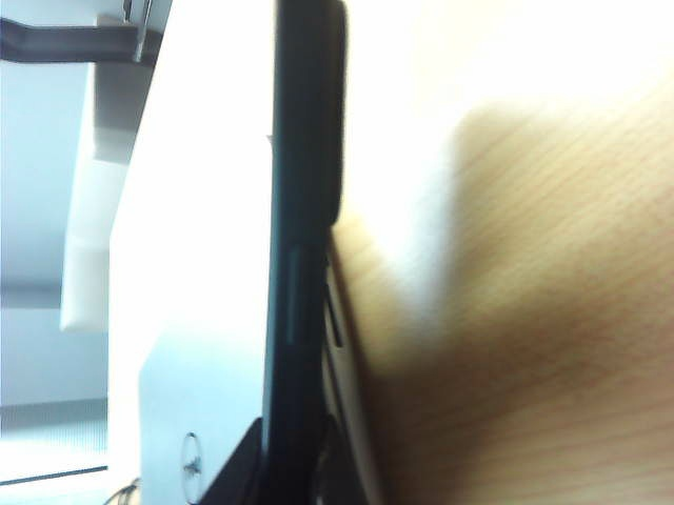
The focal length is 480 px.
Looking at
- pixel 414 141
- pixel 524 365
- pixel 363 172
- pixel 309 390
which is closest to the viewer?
pixel 309 390

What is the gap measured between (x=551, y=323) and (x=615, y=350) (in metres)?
0.01

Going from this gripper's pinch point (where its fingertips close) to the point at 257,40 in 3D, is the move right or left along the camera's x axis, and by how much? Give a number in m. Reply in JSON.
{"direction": "left", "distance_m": 0.034}

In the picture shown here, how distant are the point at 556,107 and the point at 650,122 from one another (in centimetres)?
2.0

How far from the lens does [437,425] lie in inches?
5.10

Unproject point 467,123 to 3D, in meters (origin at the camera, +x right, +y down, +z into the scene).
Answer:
(0.032, -0.033, 0.124)

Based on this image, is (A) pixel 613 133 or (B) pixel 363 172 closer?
(A) pixel 613 133

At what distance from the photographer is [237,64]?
0.872ft

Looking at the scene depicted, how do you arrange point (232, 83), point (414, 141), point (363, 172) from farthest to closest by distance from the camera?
point (232, 83) → point (363, 172) → point (414, 141)

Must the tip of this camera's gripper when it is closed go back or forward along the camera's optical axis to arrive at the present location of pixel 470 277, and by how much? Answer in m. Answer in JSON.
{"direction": "forward", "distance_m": 0.026}

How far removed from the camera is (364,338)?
0.517ft

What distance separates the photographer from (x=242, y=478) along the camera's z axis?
0.08 metres

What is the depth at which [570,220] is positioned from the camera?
100mm

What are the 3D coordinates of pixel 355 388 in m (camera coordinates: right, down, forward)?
(0.004, 0.046, 0.160)

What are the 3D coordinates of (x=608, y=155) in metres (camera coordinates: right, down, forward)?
(0.052, -0.019, 0.094)

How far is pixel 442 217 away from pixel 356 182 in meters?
0.04

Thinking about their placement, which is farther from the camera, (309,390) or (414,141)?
(414,141)

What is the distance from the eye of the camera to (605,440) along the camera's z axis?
0.306 feet

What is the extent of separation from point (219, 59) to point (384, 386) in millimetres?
231

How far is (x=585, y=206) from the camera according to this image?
0.321 feet

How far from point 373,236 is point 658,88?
0.09 meters

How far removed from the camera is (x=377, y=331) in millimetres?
152

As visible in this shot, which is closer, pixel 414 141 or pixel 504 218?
pixel 504 218

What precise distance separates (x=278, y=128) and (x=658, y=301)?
0.239ft

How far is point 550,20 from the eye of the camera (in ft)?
0.34

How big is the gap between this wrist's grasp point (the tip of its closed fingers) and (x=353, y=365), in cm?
6.7

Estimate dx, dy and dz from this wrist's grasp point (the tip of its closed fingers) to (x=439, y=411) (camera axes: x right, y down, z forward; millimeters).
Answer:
(35, 6, 33)
